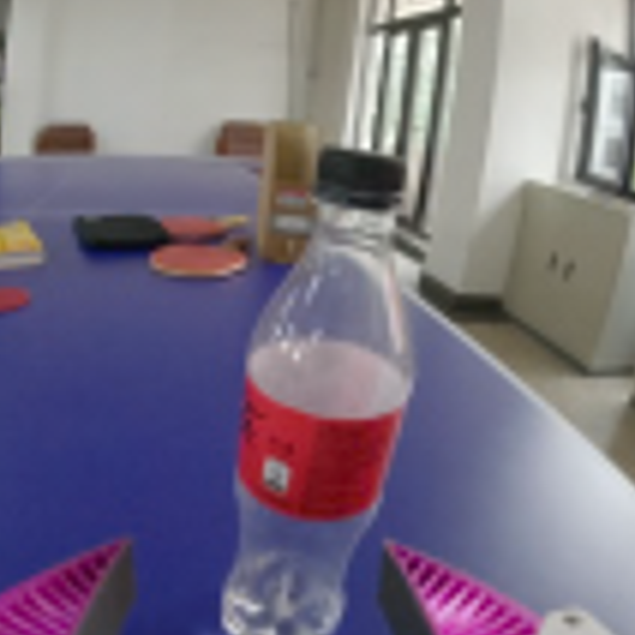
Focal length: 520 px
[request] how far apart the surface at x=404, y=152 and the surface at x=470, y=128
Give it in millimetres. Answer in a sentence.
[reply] Measured in 3D, the distance from the surface at x=404, y=152 to the surface at x=470, y=128 is 2019 mm.
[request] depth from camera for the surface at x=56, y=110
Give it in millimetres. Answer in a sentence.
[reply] The surface at x=56, y=110 is at a depth of 5449 mm.
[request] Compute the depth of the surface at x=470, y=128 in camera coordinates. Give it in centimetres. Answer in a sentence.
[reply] The surface at x=470, y=128 appears at a camera distance of 313.4 cm.
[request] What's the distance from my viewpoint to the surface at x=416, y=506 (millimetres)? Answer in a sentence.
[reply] The camera sees the surface at x=416, y=506 at a depth of 365 mm.
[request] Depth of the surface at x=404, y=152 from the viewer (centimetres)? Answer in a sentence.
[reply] The depth of the surface at x=404, y=152 is 510.0 cm.
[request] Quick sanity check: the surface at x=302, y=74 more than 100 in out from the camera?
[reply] yes
